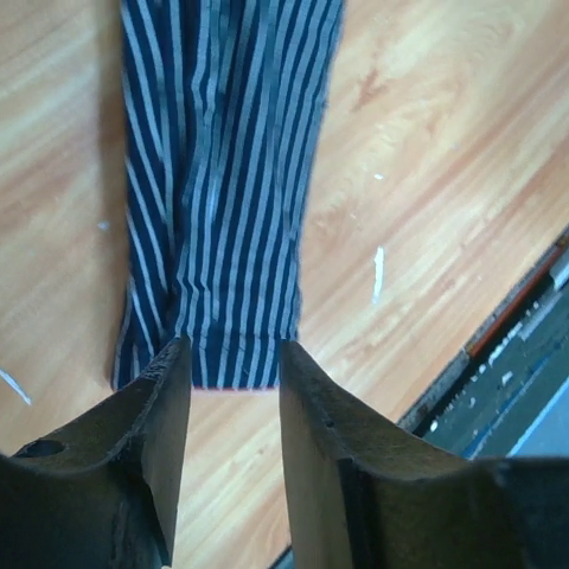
<question>Work out how far the gripper fingertips are from the cloth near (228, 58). Tell me briefly.</question>
<answer>roughly 109 millimeters</answer>
